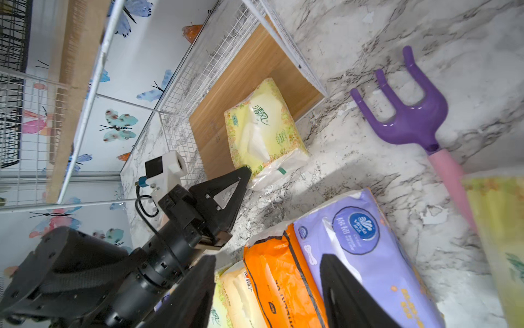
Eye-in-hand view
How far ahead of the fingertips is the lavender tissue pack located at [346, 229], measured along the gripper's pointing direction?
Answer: About 3in
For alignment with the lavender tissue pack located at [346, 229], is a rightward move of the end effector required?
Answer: Yep
